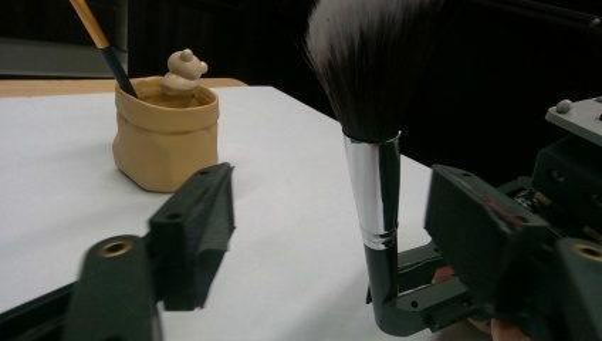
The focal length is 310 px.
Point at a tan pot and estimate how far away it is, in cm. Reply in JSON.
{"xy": [166, 138], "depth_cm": 22.9}
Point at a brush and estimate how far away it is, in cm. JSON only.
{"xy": [107, 47], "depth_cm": 20.2}
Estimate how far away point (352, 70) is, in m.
0.063
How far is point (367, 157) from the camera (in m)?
0.079
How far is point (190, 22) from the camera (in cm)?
197.9
